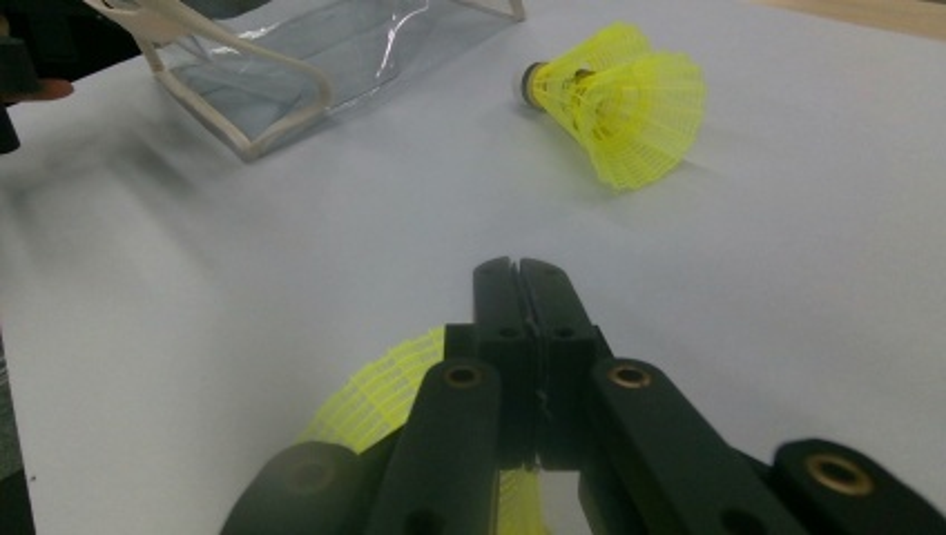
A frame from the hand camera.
**Question:** If the image were rotated by four quarter turns, would the yellow shuttlecock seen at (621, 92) sit on the right or left?
A) right
B) left
**Answer:** A) right

**Question:** If the camera swivels sideways, in which direction, left or right, does the yellow shuttlecock get centred before it is lost?
A) left
B) right
**Answer:** B) right

